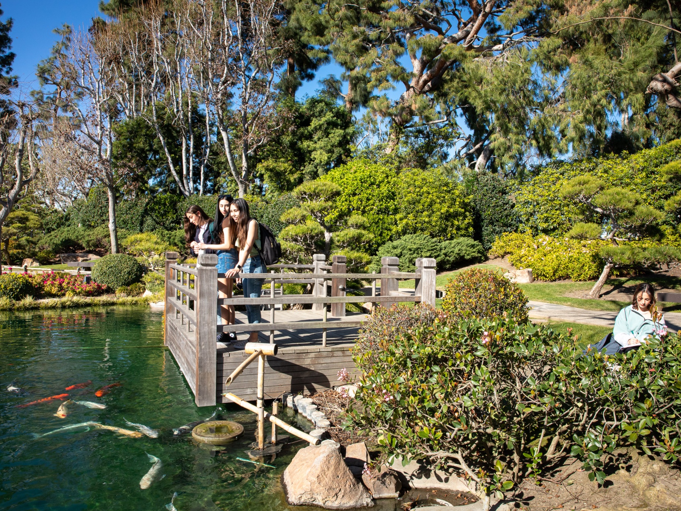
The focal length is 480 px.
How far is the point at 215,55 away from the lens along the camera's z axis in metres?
21.4

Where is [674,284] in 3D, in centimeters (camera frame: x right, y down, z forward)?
(875, 75, 1266)

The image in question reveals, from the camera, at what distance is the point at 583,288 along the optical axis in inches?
531

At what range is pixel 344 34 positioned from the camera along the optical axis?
21890 millimetres

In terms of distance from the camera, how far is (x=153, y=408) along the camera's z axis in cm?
585

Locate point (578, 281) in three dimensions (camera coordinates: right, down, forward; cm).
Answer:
(709, 77, 1438)

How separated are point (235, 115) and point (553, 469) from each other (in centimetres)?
2348

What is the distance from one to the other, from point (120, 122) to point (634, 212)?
25.4 metres

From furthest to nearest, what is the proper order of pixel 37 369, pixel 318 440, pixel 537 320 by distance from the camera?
pixel 537 320 > pixel 37 369 > pixel 318 440

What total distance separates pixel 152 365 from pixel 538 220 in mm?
14450

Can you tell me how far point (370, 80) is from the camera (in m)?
22.5

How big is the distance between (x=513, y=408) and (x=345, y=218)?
32.1ft

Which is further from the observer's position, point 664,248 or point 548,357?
point 664,248

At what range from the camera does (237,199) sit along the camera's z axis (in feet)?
18.9

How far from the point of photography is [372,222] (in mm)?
18206

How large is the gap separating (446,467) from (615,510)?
115 centimetres

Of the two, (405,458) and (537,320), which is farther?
(537,320)

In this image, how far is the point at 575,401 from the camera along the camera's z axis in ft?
11.0

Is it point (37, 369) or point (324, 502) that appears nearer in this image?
point (324, 502)

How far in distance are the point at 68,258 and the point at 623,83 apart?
2820 centimetres

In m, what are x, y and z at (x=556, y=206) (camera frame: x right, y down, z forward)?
(7.66, -1.75, 17.09)

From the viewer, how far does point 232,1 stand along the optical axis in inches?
877

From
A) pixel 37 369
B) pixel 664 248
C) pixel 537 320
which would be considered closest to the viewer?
pixel 37 369
